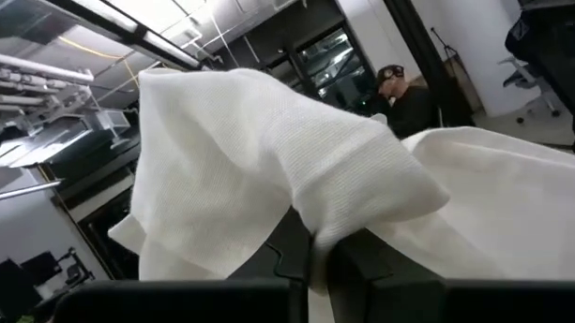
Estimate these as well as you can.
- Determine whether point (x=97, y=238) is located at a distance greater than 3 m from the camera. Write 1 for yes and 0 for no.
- 1
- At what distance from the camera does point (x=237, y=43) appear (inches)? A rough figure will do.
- 187 in
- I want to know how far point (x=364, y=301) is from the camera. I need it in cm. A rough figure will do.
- 6 cm
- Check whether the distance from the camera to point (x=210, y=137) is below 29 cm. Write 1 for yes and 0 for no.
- 1
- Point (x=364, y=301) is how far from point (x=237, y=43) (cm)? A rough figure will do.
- 512 cm
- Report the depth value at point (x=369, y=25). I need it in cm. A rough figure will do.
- 426 cm
